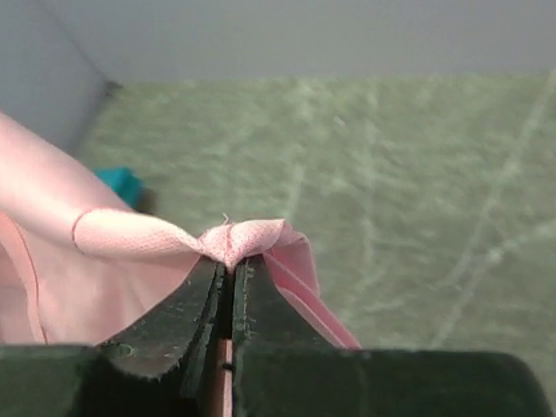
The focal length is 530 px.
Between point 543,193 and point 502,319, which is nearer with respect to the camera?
point 502,319

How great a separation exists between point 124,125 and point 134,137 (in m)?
0.047

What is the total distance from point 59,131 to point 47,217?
0.843 m

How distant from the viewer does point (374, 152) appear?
2.352 ft

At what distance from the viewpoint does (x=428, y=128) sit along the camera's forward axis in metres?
0.703

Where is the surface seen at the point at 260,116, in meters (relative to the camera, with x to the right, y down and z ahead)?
(-0.028, -0.147, 0.834)

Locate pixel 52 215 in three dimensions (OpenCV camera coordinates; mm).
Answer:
(-97, 3, 221)

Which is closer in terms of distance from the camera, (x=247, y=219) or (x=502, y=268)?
(x=502, y=268)

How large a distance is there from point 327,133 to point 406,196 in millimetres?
163

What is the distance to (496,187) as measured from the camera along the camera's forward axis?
2.059 feet

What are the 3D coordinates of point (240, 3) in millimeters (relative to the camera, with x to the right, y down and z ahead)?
(-55, -302, 756)

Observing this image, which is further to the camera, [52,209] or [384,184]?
[384,184]

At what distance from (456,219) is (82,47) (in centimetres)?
77.6

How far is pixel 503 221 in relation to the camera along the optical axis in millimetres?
603

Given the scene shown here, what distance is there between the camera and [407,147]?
2.300 feet

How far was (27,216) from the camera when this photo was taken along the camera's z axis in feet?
0.759

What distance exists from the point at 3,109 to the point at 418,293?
74.4cm

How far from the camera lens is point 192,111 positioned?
2.963 ft

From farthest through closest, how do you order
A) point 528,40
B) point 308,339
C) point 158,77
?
point 158,77, point 528,40, point 308,339

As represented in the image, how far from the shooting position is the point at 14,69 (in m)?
0.891

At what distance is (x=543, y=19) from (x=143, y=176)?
2.023ft

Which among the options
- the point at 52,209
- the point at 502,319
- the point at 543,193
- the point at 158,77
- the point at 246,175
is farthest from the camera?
the point at 158,77

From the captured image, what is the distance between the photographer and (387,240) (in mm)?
645
